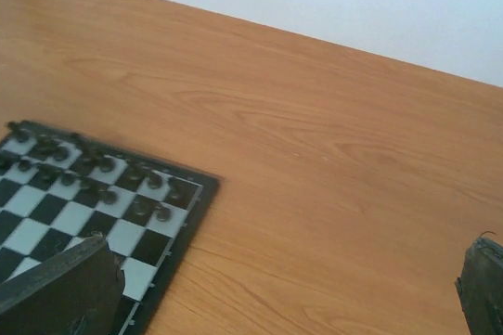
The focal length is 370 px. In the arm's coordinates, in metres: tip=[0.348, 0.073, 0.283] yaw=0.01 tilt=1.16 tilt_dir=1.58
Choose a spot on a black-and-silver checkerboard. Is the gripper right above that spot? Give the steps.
Black-and-silver checkerboard: pixel (39, 216)
Spot straight below the gripper: below the image
Offset right in the image ~ -0.260 m
Offset up in the image ~ 0.136 m
Image right, in the arm's axes = (cos(yaw), sin(yaw)) = (cos(0.01), sin(0.01)) = (1.000, 0.010)
Image up, in the arm's axes = (-sin(yaw), cos(yaw)) = (-0.010, 1.000)
Move = offset right * image right + offset up * image up = -0.260 * (1.000, 0.010) + 0.136 * (-0.010, 1.000) = (-0.261, 0.133) m
Target = tip + move = (0.348, 0.073) + (-0.261, 0.133) = (0.087, 0.206) m
Distance to move = sqrt((-0.261)**2 + 0.133**2) = 0.293 m
Lined up (within 0.02 m)? 0.293 >= 0.02, so no
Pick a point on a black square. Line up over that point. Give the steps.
Black square: pixel (6, 188)
Spot straight below the gripper: below the image
Offset right in the image ~ -0.312 m
Offset up in the image ~ 0.169 m
Image right, in the arm's axes = (cos(yaw), sin(yaw)) = (cos(0.01), sin(0.01)) = (1.000, 0.010)
Image up, in the arm's axes = (-sin(yaw), cos(yaw)) = (-0.010, 1.000)
Move = offset right * image right + offset up * image up = -0.312 * (1.000, 0.010) + 0.169 * (-0.010, 1.000) = (-0.314, 0.166) m
Target = tip + move = (0.348, 0.073) + (-0.314, 0.166) = (0.034, 0.239) m
Distance to move = sqrt((-0.314)**2 + 0.166**2) = 0.355 m
Already lined up (within 0.02 m)? 0.355 >= 0.02, so no
